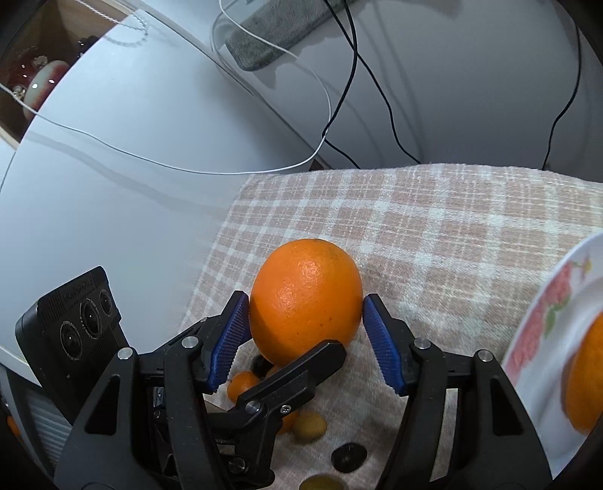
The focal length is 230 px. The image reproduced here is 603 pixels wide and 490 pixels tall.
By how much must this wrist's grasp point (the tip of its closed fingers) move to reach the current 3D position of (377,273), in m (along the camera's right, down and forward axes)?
(0.055, -0.010, 0.039)

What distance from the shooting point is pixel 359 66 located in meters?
0.246

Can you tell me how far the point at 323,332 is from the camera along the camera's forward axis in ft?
0.329

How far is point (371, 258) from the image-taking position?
0.177 meters

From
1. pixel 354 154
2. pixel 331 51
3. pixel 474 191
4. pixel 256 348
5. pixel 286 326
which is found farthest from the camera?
pixel 354 154

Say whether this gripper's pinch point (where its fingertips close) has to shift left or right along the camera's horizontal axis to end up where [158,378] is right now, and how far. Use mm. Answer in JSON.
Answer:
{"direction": "left", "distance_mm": 51}

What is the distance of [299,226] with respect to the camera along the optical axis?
24.6cm

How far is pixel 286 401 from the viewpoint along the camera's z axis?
0.076 meters

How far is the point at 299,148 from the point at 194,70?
0.274 meters

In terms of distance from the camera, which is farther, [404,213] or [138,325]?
[138,325]

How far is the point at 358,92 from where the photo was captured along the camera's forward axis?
0.293m

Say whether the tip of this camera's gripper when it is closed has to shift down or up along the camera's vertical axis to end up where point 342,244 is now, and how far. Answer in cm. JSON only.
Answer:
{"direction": "up", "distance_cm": 3.1}

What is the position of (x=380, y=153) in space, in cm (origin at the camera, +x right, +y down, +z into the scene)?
(14.8, -16.3, 40.8)

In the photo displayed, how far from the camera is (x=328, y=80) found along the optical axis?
0.291 m

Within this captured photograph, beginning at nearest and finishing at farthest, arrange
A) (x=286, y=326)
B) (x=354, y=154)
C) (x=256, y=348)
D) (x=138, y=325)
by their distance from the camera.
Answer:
(x=286, y=326), (x=256, y=348), (x=138, y=325), (x=354, y=154)

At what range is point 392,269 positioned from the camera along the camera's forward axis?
16.2 centimetres

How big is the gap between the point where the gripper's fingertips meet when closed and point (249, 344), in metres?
0.126

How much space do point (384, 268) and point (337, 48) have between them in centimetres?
28.2

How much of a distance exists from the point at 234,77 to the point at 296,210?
0.972 ft

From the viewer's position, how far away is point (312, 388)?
0.277ft

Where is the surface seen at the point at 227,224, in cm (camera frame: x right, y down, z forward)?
(-12.0, -2.1, 35.1)

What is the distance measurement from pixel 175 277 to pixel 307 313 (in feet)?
1.002

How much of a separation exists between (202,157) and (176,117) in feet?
0.270

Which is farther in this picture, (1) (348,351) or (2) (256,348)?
(2) (256,348)

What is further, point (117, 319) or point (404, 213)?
point (404, 213)

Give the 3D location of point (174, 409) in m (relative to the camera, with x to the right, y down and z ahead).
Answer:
(-0.034, 0.045, 0.042)

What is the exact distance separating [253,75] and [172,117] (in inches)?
6.21
